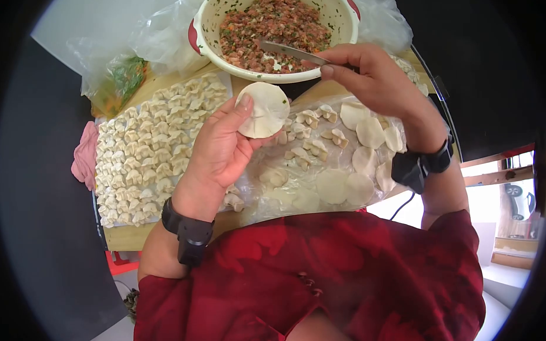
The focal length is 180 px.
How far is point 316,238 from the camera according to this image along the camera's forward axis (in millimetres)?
212

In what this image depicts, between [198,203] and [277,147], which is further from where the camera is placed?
[277,147]

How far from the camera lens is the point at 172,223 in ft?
0.631

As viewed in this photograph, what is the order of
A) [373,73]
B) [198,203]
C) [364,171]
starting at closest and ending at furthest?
[373,73]
[198,203]
[364,171]

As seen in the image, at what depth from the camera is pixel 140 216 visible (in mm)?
308

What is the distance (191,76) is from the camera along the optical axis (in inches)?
15.12

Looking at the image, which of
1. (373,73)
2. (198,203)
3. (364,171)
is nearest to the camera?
(373,73)

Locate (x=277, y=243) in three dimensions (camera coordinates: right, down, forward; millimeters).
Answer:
(6, 92, 216)

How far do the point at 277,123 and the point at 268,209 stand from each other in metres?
0.141

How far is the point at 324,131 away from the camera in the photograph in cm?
33.9

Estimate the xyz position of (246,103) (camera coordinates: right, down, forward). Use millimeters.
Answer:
(-31, -81, 206)

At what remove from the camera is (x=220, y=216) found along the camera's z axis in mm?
341

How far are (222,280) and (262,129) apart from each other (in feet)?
0.636

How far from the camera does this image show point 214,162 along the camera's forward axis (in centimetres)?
19.4

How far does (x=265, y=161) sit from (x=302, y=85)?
18.1 cm

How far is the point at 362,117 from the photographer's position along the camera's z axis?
1.115 ft

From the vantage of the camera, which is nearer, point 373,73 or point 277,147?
point 373,73

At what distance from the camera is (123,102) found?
1.206 feet

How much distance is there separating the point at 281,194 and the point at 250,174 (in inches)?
2.77

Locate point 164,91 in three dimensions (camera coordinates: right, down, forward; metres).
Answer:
(-0.255, -0.186, 0.341)

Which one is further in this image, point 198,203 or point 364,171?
point 364,171

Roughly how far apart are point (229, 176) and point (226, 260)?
108 mm

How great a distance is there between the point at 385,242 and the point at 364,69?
19.9 cm
